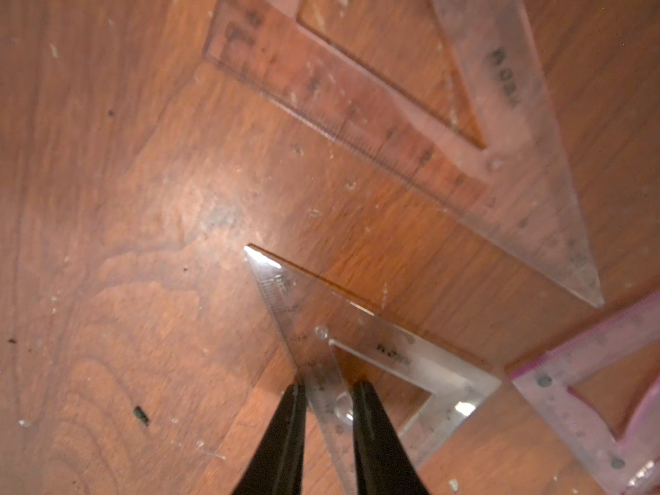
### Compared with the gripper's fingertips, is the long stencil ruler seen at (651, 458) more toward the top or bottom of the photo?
bottom

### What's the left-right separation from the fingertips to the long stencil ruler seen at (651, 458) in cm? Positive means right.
11.4

